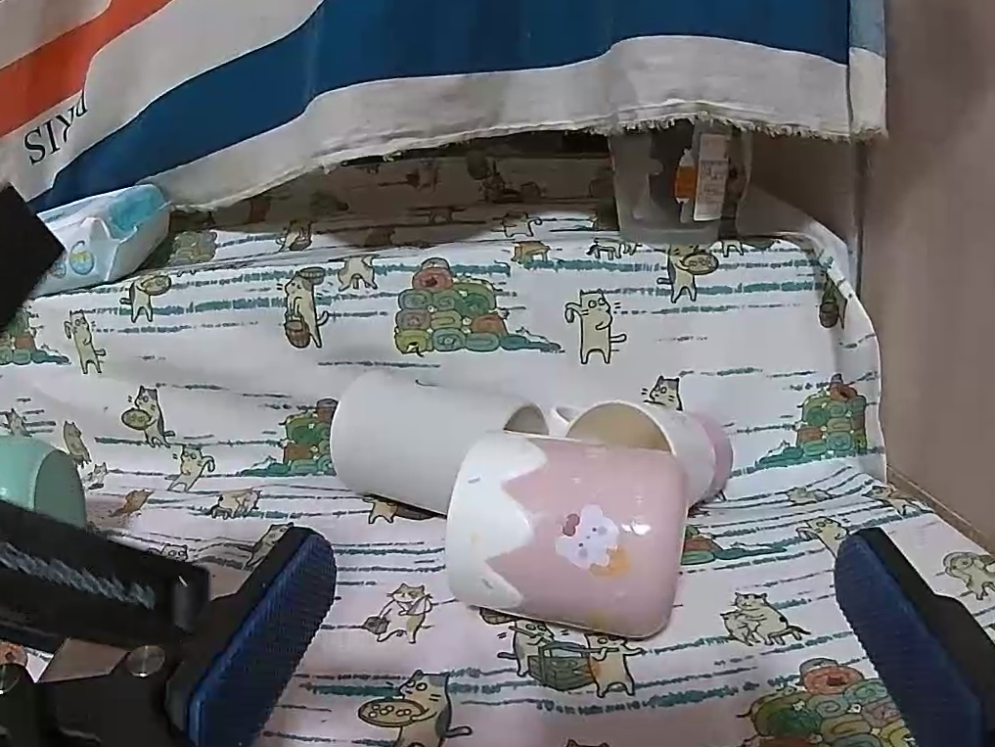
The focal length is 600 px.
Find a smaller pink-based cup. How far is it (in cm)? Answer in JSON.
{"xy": [557, 529], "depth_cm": 22.4}
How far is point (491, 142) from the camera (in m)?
0.523
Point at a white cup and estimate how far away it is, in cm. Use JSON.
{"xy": [404, 437], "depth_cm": 32.7}
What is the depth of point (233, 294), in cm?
36.0
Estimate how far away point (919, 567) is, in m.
0.282
